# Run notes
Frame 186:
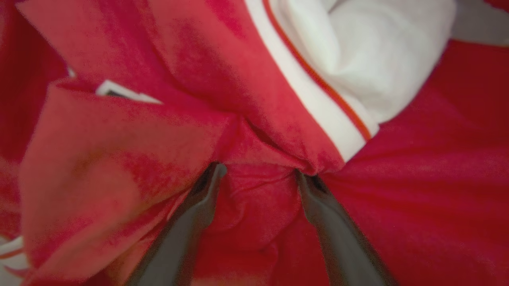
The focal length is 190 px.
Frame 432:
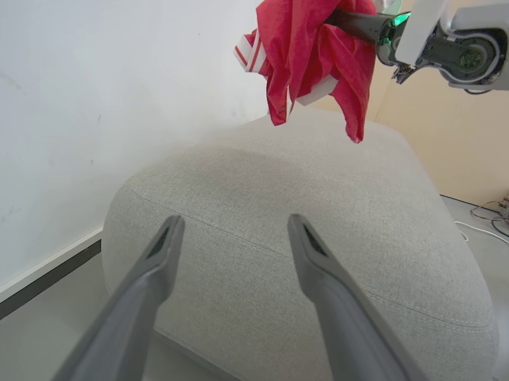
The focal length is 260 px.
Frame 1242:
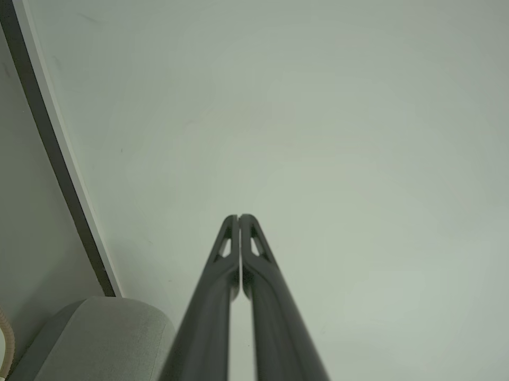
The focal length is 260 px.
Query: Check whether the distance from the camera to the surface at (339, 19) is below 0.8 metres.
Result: yes
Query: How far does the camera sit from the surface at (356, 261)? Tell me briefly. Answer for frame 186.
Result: Depth: 0.058 metres.
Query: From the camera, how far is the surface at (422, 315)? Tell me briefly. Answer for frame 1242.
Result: Close to 0.982 metres.
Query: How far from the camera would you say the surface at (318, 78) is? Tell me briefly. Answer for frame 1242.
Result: Around 0.572 metres.
